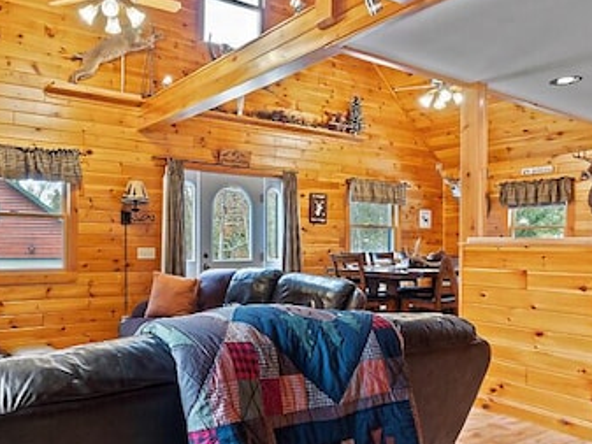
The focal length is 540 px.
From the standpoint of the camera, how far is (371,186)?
8.18 m

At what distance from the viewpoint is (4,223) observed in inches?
196

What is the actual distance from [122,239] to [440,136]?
18.3ft

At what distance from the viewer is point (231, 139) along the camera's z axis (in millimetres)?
6709

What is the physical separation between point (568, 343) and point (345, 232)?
444 cm

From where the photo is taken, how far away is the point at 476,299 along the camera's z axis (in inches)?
161

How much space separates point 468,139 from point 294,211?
127 inches

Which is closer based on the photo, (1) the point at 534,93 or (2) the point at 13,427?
(2) the point at 13,427

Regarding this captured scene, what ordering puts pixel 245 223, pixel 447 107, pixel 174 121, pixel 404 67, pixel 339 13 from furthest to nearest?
pixel 447 107 → pixel 245 223 → pixel 174 121 → pixel 404 67 → pixel 339 13

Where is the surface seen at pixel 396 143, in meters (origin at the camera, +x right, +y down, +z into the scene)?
(1.49, -1.20, 8.80)

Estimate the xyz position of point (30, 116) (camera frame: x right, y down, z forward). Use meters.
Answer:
(-2.66, -1.06, 5.15)

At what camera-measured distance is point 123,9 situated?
4.00 metres

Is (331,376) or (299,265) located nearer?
(331,376)

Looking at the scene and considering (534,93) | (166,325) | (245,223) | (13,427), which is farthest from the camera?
(245,223)

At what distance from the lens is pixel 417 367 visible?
194cm

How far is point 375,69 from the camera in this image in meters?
8.51

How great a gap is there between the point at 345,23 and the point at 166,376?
101 inches

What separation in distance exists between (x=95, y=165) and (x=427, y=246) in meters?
5.64

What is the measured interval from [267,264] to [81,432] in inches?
230

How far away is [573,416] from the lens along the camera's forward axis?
3507mm

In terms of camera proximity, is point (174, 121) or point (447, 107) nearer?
point (174, 121)

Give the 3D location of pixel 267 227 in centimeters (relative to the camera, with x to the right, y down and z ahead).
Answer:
(-40, 8, 709)

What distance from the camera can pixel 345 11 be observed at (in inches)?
130
